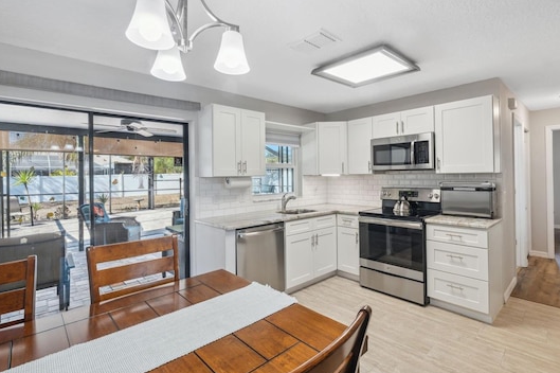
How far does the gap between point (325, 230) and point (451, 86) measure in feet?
7.37

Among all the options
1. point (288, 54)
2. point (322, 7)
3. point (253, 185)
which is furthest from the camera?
point (253, 185)

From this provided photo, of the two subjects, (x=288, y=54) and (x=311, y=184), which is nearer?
(x=288, y=54)

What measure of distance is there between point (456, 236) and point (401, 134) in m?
1.33

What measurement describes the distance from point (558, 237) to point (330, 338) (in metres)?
7.10

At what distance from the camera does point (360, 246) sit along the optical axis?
357cm

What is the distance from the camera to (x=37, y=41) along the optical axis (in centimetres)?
214

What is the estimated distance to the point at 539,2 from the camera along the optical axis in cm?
161

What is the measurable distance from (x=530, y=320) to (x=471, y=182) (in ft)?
4.46

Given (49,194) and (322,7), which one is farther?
(49,194)

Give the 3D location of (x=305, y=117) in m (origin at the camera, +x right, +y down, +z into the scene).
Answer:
(0.40, -1.07, 4.45)

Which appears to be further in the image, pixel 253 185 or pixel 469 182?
pixel 253 185

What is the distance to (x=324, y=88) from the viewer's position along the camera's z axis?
3.34 m

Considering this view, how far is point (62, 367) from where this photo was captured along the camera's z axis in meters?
0.94

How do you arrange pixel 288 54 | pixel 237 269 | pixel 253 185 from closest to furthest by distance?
pixel 288 54, pixel 237 269, pixel 253 185

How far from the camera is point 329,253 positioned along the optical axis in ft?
12.6

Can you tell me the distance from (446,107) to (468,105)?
21 cm

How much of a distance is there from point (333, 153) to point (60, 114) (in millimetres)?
3095

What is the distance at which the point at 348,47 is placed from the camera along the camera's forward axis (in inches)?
86.5

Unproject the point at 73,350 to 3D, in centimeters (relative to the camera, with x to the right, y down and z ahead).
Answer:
(-69, 54, 103)

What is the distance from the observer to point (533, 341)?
93.1 inches

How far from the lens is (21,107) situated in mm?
2385

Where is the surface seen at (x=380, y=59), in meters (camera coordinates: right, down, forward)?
(0.82, -1.03, 2.31)
